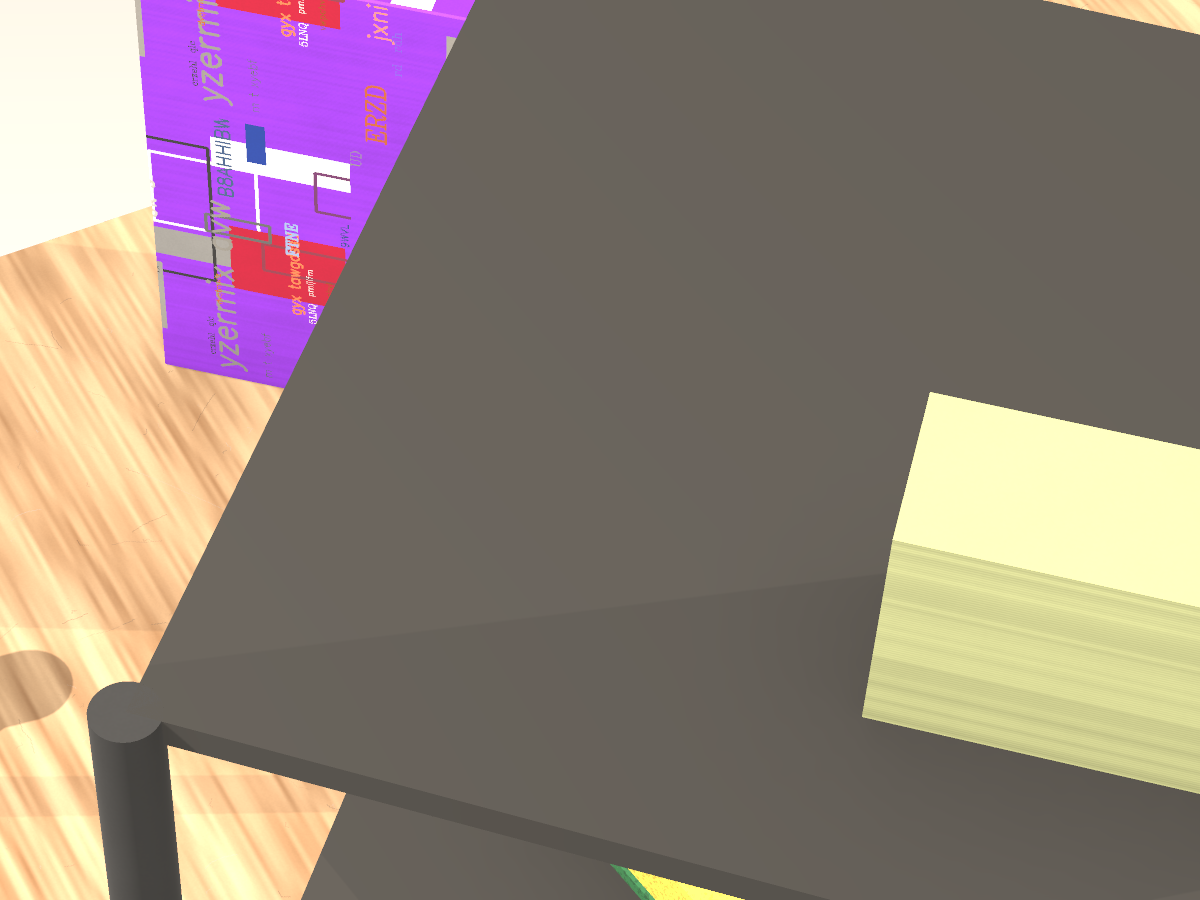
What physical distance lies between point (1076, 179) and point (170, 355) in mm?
571

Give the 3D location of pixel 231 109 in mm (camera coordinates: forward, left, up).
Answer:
(1165, 134, 123)

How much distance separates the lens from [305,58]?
3.733 feet

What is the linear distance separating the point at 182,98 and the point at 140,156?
1496 millimetres

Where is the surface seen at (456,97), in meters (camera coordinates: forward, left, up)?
(0.788, 0.035, 0.086)

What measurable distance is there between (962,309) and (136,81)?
202.9cm

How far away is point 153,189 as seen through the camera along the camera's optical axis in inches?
47.44

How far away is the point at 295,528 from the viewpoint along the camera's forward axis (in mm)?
695

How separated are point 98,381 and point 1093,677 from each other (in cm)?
70.0

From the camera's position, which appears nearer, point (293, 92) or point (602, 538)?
point (602, 538)

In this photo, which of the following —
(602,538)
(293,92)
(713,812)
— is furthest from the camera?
(293,92)

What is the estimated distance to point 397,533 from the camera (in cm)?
69.5

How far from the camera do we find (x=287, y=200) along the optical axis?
1.193 m

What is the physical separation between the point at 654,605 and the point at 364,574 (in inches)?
2.45

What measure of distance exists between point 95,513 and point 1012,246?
55.1 cm

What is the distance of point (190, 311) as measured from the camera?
1.251 metres

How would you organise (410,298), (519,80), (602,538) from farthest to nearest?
(519,80) > (410,298) > (602,538)

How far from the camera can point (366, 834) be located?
34.77 inches

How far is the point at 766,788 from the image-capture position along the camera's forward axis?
0.655 metres

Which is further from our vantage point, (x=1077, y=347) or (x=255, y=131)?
(x=255, y=131)

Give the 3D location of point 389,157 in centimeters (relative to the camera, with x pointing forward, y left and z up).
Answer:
(116.4, 7.6, 10.6)

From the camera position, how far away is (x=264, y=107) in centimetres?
116.0

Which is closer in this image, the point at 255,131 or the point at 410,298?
the point at 410,298
